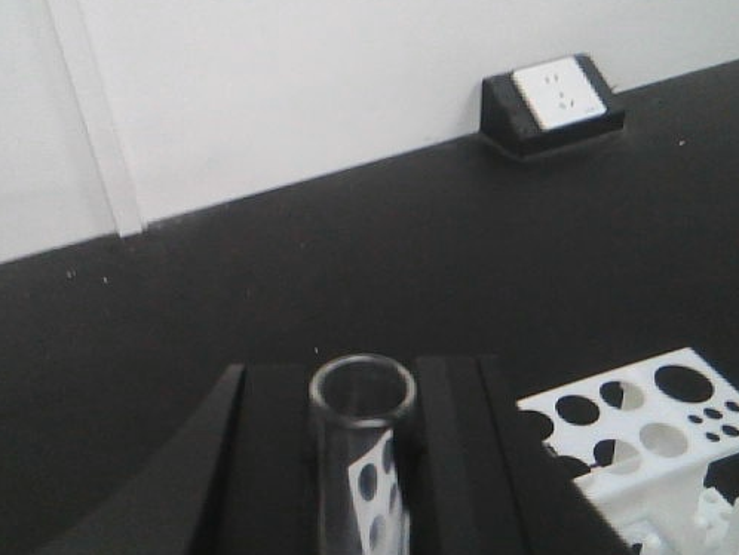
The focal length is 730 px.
Does the photo show a wall socket box? Yes or no? Yes
What's the 3D distance the point at column 115, row 239 to the point at column 714, row 376 (cm)? Approximately 57.2 centimeters
In terms of distance to the camera, which is greater: the point at column 659, row 506 or the point at column 74, row 134? The point at column 74, row 134
